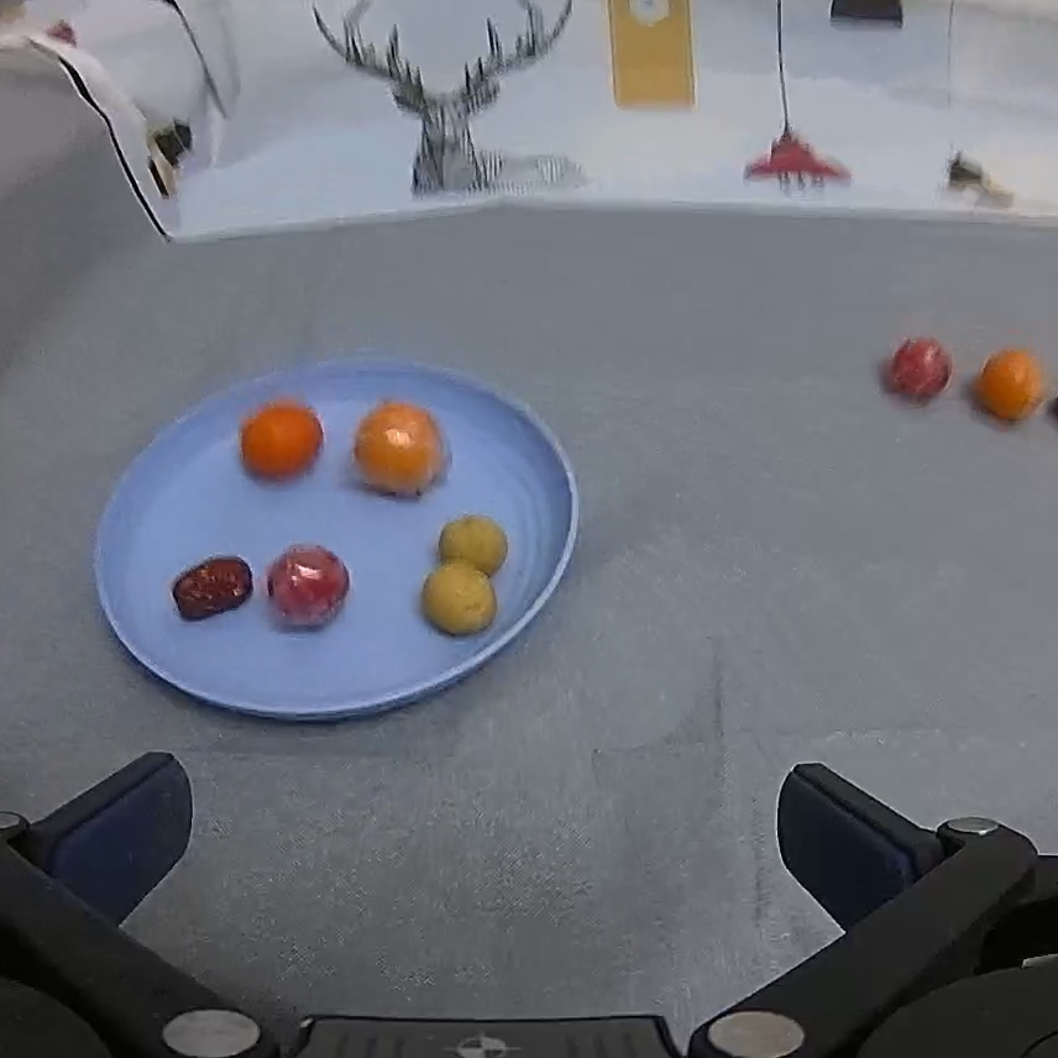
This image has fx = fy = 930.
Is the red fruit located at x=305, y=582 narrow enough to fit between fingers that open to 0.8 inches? no
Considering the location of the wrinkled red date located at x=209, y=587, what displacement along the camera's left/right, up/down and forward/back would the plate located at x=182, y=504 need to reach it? right 1 inch, then down 1 inch, then back 2 inches
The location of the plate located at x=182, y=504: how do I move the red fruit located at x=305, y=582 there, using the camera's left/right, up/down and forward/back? left 3 inches, then up 1 inch, then forward 2 inches
